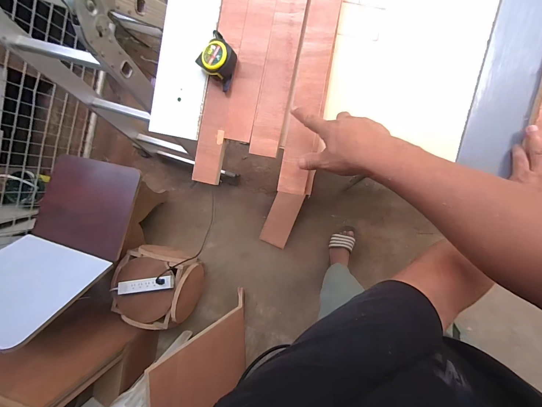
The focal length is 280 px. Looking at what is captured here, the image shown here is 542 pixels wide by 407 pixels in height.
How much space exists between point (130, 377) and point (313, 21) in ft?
5.235

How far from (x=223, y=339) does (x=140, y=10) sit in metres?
1.235

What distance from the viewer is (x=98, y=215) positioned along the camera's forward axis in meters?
1.195

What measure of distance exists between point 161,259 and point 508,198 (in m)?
1.213

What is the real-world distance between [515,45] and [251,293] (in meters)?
1.286

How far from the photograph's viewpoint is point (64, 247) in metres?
1.180

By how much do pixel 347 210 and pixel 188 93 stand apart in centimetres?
97.6

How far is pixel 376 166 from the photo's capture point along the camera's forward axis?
12.94 inches

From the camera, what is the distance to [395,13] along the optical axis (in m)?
0.491

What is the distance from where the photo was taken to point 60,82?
896 millimetres

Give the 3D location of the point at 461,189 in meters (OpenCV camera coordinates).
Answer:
(0.191, -0.014, 0.276)

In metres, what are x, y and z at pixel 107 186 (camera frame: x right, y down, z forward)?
(-0.703, -0.072, 1.186)

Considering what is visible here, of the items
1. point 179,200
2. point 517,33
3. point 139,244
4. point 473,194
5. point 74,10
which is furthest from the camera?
point 179,200

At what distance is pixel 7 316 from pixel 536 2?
166.2 cm

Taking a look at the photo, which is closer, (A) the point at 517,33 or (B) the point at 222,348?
(A) the point at 517,33

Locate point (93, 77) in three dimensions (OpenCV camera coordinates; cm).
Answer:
(-87.8, -62.3, 136.4)

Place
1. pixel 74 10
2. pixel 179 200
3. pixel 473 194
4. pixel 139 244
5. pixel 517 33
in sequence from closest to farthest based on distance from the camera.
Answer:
1. pixel 473 194
2. pixel 517 33
3. pixel 74 10
4. pixel 139 244
5. pixel 179 200

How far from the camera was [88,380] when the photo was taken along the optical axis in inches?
42.88

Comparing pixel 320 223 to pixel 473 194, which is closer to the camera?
pixel 473 194

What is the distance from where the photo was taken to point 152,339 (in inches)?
56.03

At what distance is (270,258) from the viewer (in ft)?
4.580

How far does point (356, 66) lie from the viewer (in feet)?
1.658

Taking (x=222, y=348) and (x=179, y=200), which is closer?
(x=222, y=348)
